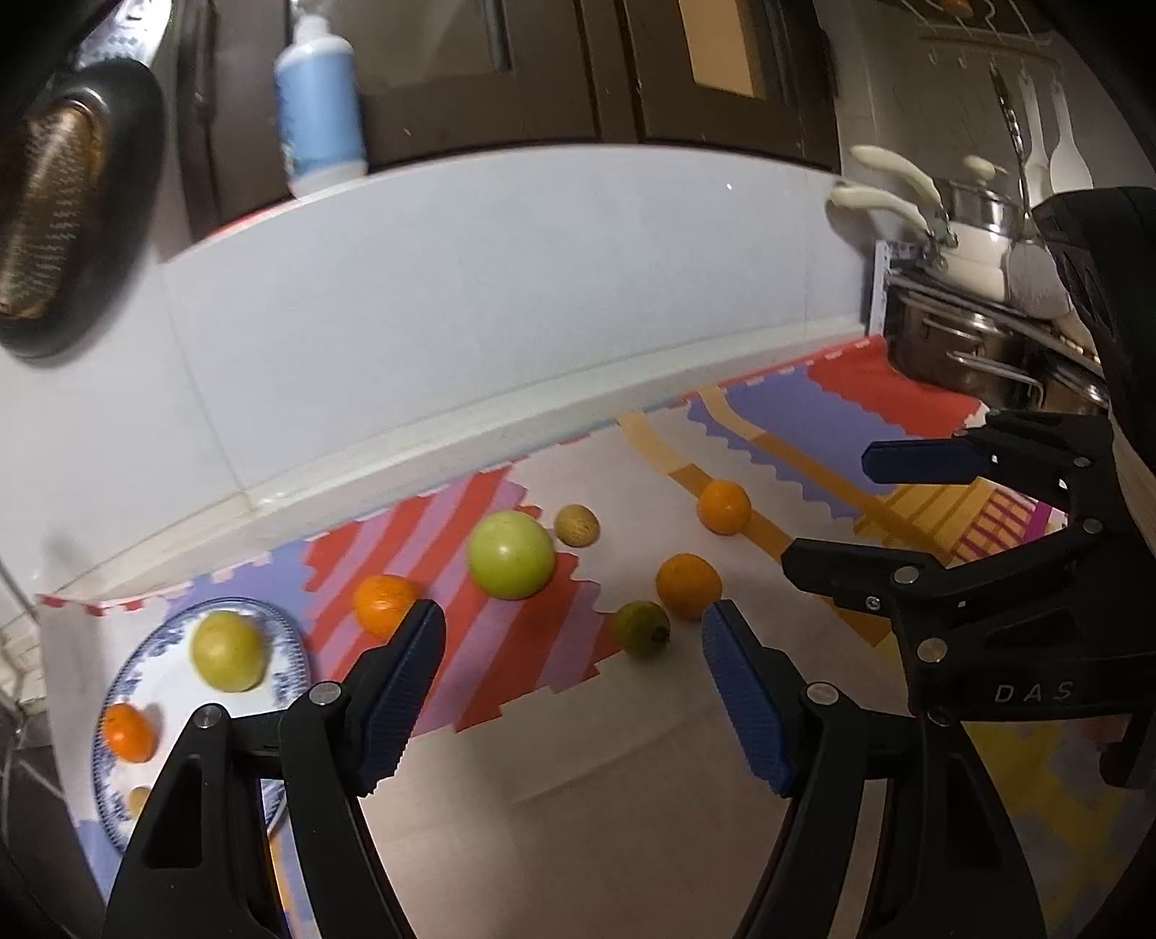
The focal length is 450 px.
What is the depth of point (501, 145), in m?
0.287
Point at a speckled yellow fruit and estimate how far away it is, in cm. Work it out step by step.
Pixel: (576, 526)
Edges: (554, 525), (600, 525)
Apparent size = 600 - 554 = 46 px
Real size ~ 2.8 cm
Depth = focal length * real size / apparent size = 450 * 2.8 / 46 = 27.4 cm
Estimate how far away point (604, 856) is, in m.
0.130
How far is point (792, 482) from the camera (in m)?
0.303
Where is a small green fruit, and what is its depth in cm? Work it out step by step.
Pixel: (640, 627)
Edges: (612, 629), (670, 629)
Apparent size = 670 - 612 = 58 px
Real size ~ 2.7 cm
Depth = focal length * real size / apparent size = 450 * 2.7 / 58 = 20.9 cm
